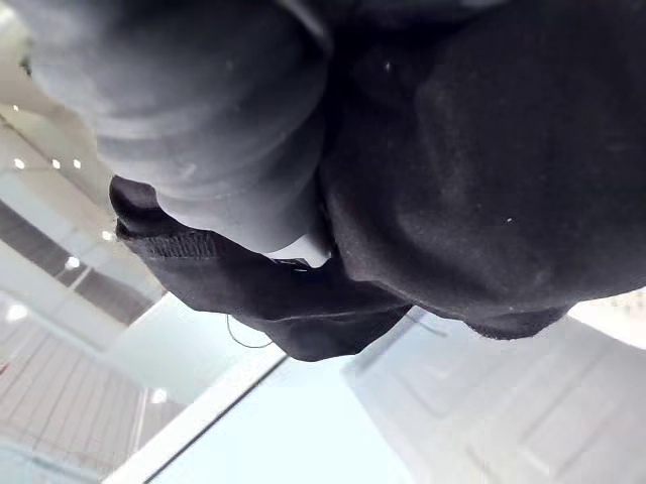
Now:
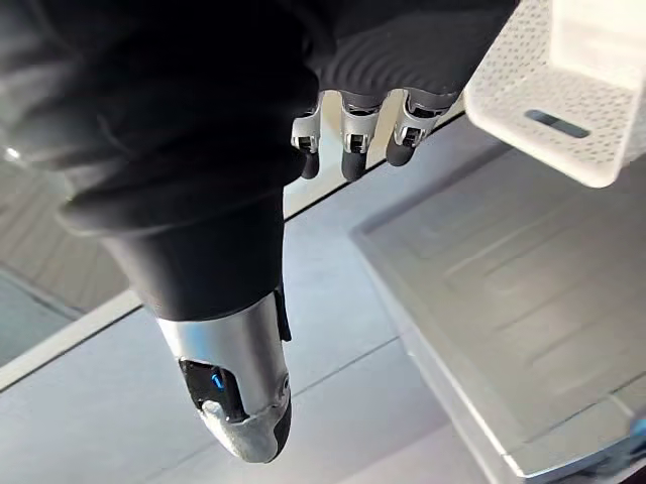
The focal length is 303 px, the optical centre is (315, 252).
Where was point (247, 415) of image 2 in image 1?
moved
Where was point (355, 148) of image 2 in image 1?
moved
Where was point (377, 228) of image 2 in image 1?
[367, 371]
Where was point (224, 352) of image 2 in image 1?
moved
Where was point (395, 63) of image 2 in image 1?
moved
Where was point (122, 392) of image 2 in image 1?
out of view
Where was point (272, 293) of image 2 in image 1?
on the gripper
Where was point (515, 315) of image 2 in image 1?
out of view
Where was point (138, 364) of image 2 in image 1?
out of view
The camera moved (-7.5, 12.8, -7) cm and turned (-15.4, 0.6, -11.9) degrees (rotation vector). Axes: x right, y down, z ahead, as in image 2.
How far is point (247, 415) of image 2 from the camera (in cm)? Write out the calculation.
Match in image 1: it moved, so can't triangulate
Depth ≈ 8.4 cm
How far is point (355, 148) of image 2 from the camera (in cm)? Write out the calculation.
Match in image 1: it moved, so can't triangulate
Depth ≈ 17.6 cm
